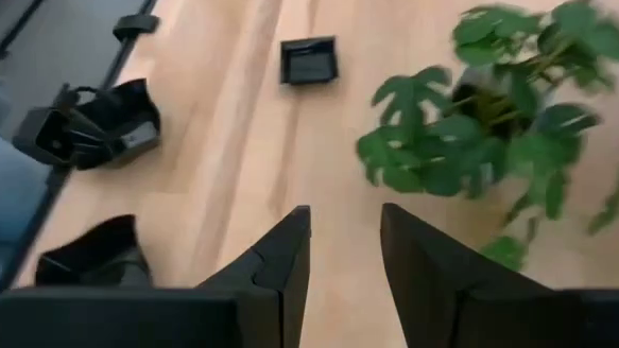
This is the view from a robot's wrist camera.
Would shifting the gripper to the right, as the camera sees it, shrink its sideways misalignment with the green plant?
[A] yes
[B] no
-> [A] yes
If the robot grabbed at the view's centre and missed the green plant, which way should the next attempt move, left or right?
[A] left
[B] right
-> [B] right
